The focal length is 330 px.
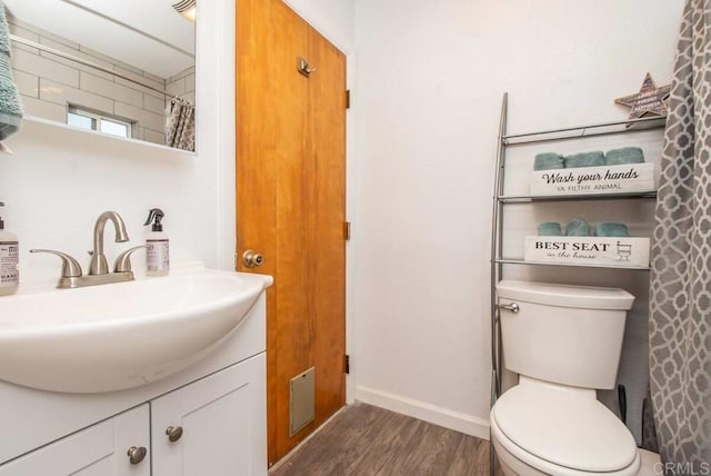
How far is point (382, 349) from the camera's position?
6.19ft

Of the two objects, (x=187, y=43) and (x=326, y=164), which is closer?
(x=187, y=43)

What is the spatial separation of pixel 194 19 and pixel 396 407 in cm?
196

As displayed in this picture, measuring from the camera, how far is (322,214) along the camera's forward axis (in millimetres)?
1688

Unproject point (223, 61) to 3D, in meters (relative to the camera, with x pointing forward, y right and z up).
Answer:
(1.17, -0.47, 0.62)

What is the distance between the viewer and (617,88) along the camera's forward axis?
133 centimetres

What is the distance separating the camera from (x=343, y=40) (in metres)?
1.83

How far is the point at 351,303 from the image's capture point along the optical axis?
6.35 feet

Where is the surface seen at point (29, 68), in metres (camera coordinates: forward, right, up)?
(0.78, -0.76, 0.40)

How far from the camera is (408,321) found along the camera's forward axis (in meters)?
1.80

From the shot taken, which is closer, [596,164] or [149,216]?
[149,216]

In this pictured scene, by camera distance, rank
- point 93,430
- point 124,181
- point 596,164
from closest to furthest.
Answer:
point 93,430, point 124,181, point 596,164

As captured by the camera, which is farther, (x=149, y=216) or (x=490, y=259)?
(x=490, y=259)

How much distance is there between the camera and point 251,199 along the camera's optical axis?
1284 millimetres

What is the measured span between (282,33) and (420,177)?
916mm

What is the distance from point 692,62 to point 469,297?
45.5 inches

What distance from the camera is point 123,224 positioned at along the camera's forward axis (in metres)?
0.89

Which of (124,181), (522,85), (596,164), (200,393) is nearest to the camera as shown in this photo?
(200,393)

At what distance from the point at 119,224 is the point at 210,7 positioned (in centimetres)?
81

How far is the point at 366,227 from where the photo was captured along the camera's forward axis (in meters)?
1.93

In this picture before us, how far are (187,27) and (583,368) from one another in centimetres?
179

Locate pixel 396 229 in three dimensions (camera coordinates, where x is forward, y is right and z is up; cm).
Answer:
(182, 22, 5)

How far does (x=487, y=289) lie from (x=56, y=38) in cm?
174
